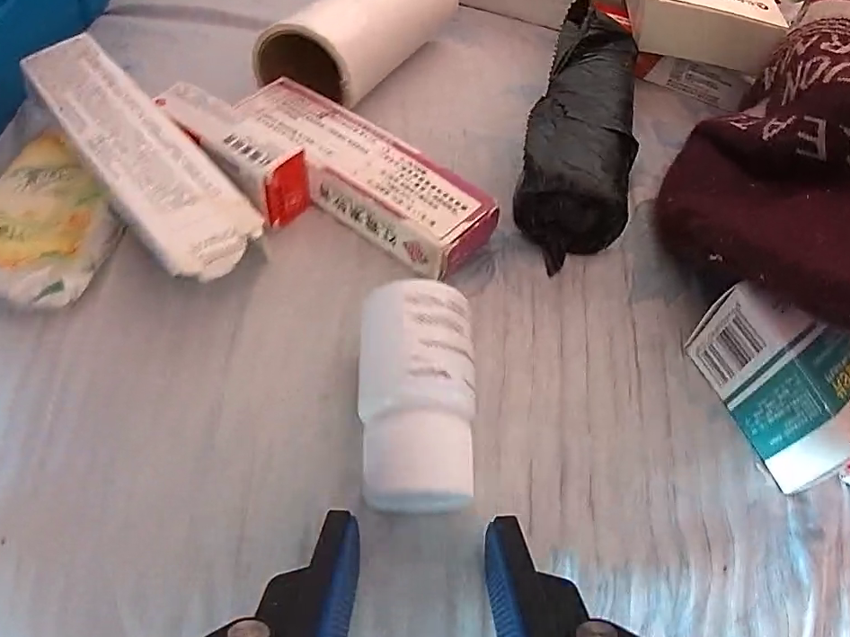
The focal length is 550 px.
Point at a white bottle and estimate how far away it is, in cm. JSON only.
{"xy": [419, 393], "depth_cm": 11.6}
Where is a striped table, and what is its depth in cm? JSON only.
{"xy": [104, 501], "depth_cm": 12.1}
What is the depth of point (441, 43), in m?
0.232
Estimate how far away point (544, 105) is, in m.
0.169
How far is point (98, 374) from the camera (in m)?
0.137
